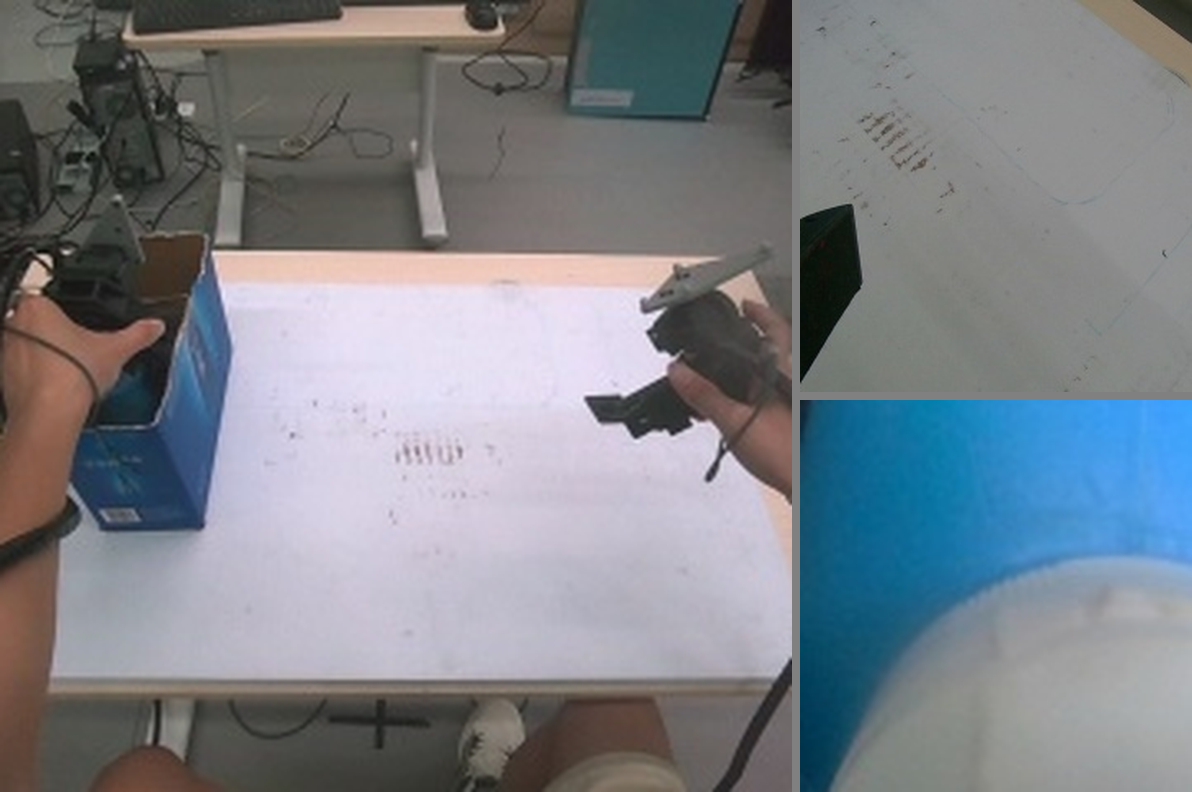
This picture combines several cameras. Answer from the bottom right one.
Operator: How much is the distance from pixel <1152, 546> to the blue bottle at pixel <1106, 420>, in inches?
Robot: 0.5 inches
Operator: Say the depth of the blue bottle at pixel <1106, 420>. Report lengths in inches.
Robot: 2.8 inches
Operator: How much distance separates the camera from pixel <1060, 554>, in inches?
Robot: 2.8 inches
